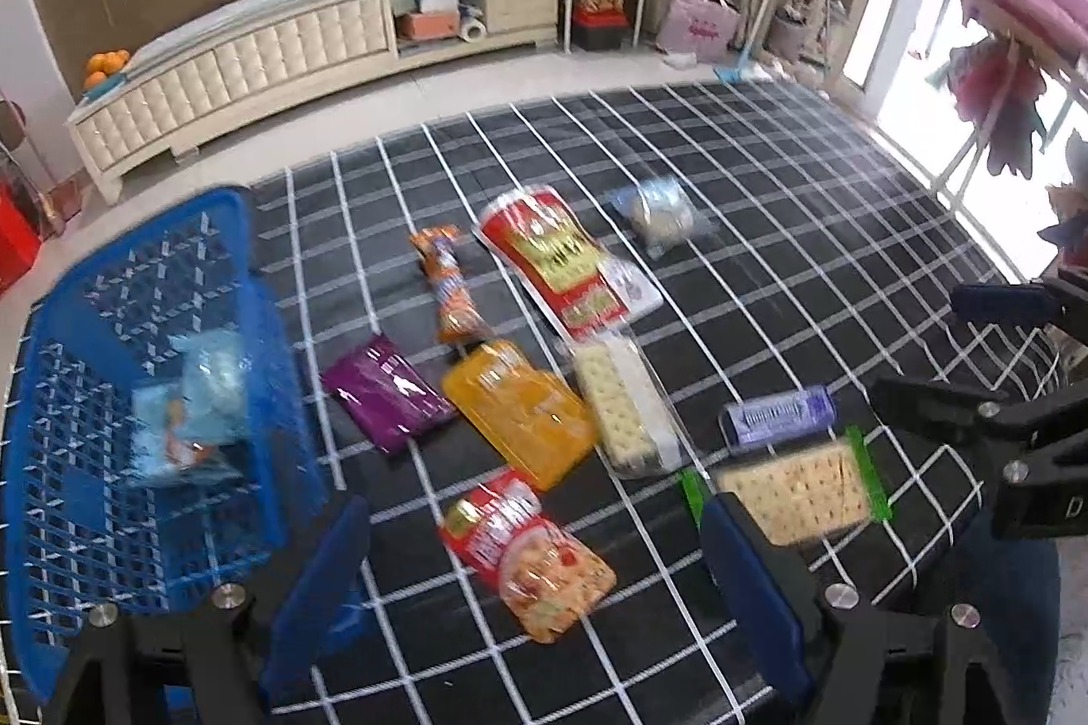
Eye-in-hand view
> Is the purple packet too wide relative to a 2 centimetres gripper opening?
Yes.
> which direction does the purple packet need to be dragged to reach the red snack bag at (548, 580), right or left?
Right.
> Which vertical direction in the frame gets the purple packet over to the red snack bag at (548, 580)?
Down.
